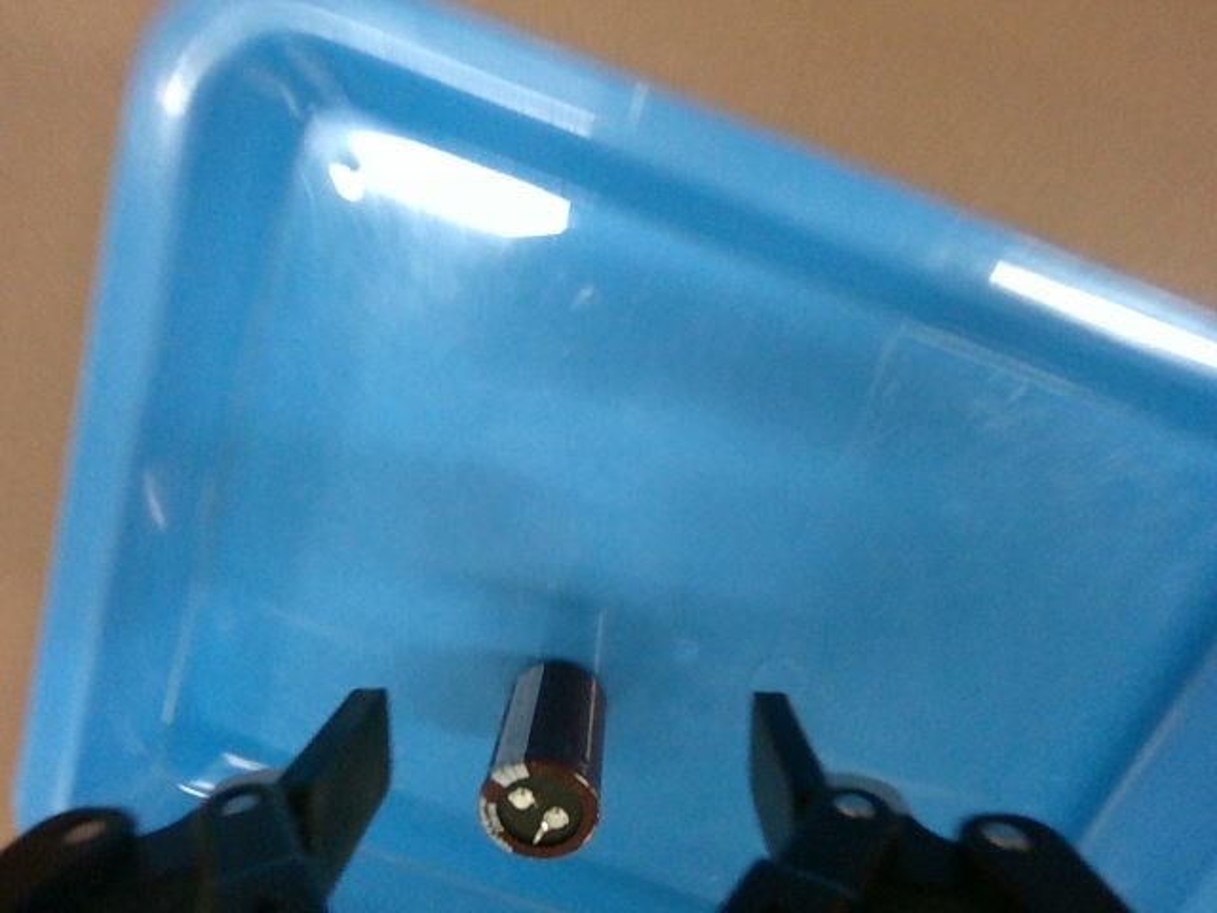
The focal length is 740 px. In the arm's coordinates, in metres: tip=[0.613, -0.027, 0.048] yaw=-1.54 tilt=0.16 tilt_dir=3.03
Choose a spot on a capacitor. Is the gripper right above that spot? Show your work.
Capacitor: at (539, 807)
Spot straight below the gripper: (583, 629)
Offset right in the image ≈ -0.009 m
Offset up in the image ≈ -0.024 m
Image right, in the arm's axes = (cos(yaw), sin(yaw)) = (cos(-1.54), sin(-1.54)) = (0.031, -1.000)
Image up, in the arm's axes = (-sin(yaw), cos(yaw)) = (1.000, 0.031)
Move = offset right × image right + offset up × image up = -0.009 × (0.031, -1.000) + (-0.024) × (1.000, 0.031) = (-0.024, 0.008) m
Target = tip + move = (0.613, -0.027) + (-0.024, 0.008) = (0.589, -0.019) m
Length of the move = √((-0.024)² + 0.008²) = 0.025 m
Lined up (within 0.02 m)? 0.025 ≥ 0.02, so no
